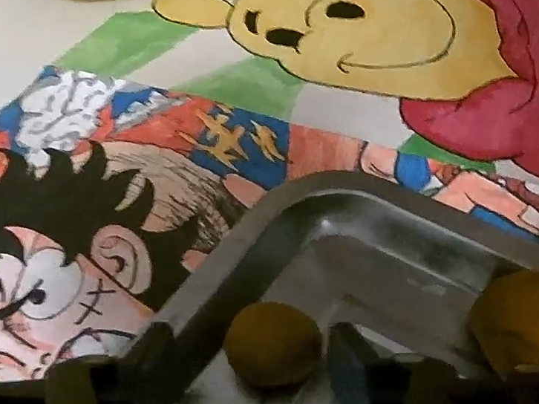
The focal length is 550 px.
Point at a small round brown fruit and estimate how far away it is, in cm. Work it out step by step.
Pixel: (272, 341)
Edge pixels: (272, 301), (272, 388)
Size in pixels = 388 - 301 = 87 px
Actual size: about 2.7 cm
Distance = focal length * actual size / size in pixels = 550 * 2.7 / 87 = 17.1 cm
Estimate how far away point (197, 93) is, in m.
0.267
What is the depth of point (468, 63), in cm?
27.8
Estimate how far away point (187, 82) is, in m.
0.276
